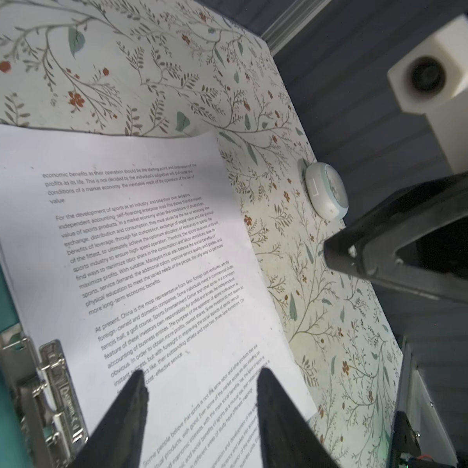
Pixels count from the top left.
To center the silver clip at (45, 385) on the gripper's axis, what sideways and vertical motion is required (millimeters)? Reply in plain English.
To center the silver clip at (45, 385) on the tool axis, the gripper moves 80 mm to the left and 40 mm down.
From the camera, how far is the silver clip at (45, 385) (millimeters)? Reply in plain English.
Somewhere near 137 mm.
